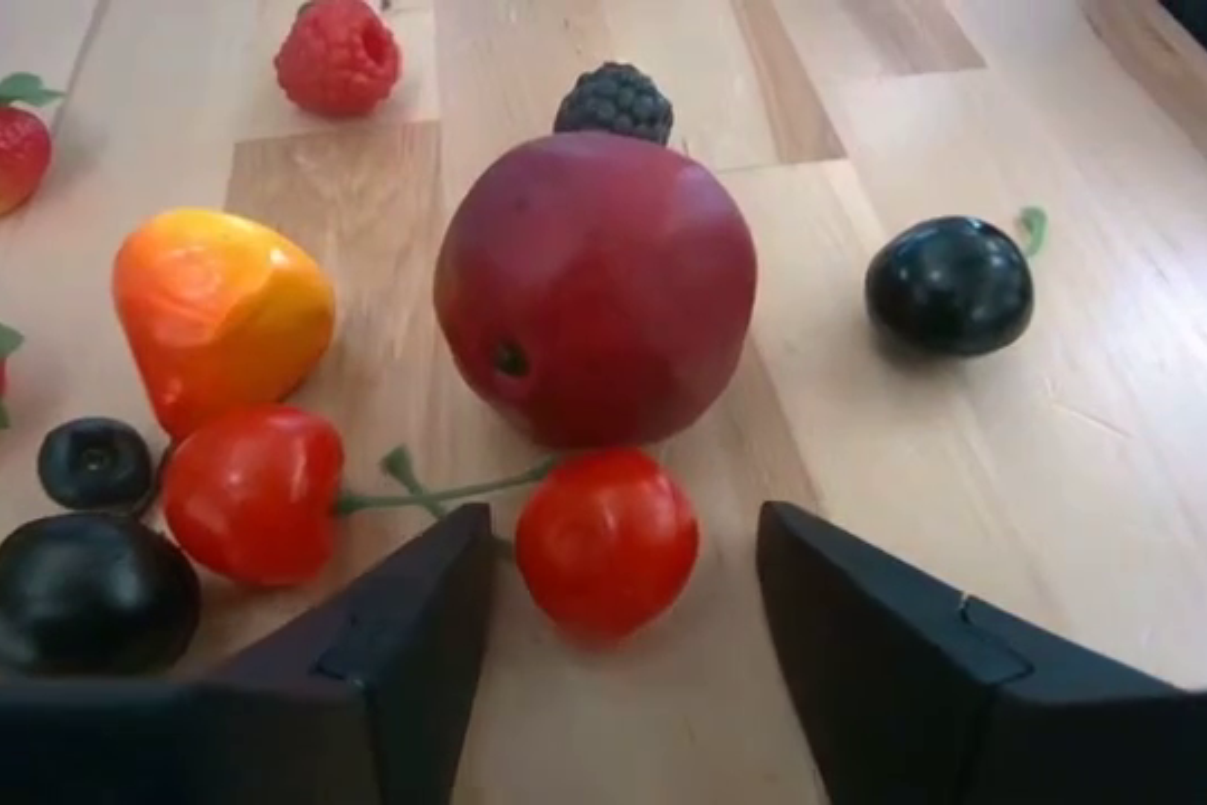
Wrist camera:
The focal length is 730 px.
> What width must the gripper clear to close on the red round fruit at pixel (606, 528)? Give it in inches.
1.0
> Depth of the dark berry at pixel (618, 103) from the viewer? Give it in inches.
5.5
